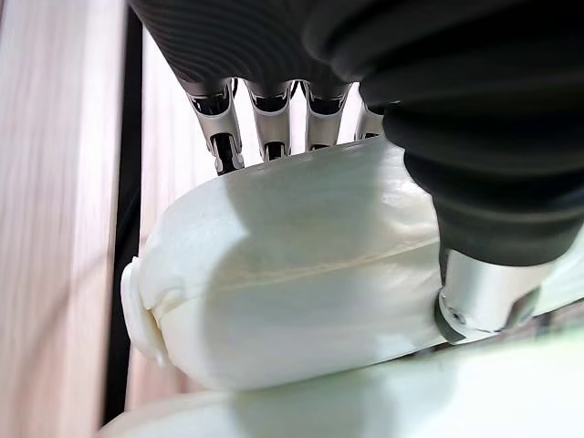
- Estimate the distance from the camera to the surface at 333,234. Measure in cm.
- 10.7 cm
- Could you check which is nearer to the camera, the surface at 504,151 or the surface at 224,84?
- The surface at 504,151
- Checking: how far is the surface at 269,192 from the surface at 265,282 in cm?
- 3.4 cm
- How far does the surface at 265,282 lie from the point of view of this shot in cm?
- 10.4 cm
- Say the depth of the surface at 493,249. Measure in cm.
- 6.4 cm
- If I drew a straight line from the surface at 224,84 to the surface at 481,78, how long would it be in cm?
- 7.7 cm
